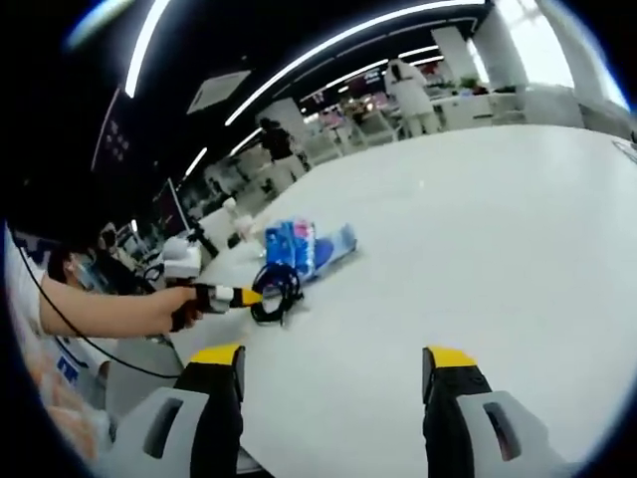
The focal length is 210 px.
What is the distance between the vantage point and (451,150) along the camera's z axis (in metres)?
0.56

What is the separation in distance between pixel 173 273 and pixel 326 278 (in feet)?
0.86

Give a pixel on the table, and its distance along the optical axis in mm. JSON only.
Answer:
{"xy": [468, 219], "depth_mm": 299}

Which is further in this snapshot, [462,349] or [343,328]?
[343,328]

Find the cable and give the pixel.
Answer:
(282, 290)

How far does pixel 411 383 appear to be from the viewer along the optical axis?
0.543ft

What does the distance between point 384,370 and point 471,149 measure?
0.67m

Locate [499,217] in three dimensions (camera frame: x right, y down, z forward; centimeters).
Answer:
(28.3, -5.2, 26.4)

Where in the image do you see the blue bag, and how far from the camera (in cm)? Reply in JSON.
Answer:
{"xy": [291, 244], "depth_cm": 40.5}

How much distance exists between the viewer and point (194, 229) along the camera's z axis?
0.72m

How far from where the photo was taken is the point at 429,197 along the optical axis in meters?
0.41

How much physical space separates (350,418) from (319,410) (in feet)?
0.12

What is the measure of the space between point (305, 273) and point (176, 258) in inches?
9.02

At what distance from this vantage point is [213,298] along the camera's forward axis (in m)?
0.29

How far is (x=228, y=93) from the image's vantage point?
2511 mm

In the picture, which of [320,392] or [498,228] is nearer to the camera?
[320,392]

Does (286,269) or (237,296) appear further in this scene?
(286,269)

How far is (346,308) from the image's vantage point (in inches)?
11.30

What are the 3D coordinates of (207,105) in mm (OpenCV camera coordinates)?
(-2011, -2381, 2443)

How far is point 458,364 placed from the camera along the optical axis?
69 mm
